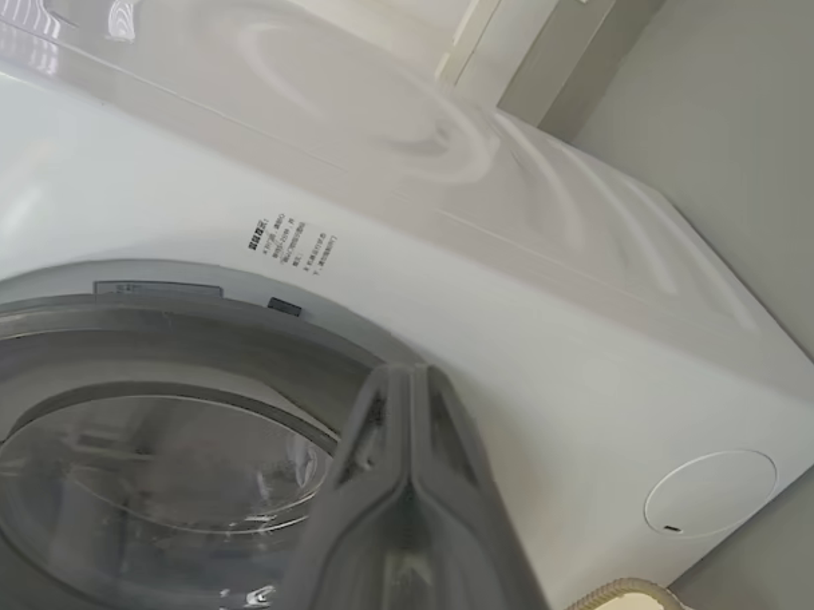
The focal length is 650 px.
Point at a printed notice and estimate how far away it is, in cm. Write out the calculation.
Position in the image: (287, 240)
Endpoints: (253, 228), (330, 255)
Size in the image = sqrt((330 - 253)^2 + (255 - 228)^2) = 82 px
Actual size: about 4.7 cm
Distance = focal length * actual size / size in the image = 650 * 4.7 / 82 = 37.3 cm
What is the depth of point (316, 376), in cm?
38.2
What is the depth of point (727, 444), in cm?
47.4
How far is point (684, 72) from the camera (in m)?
0.883
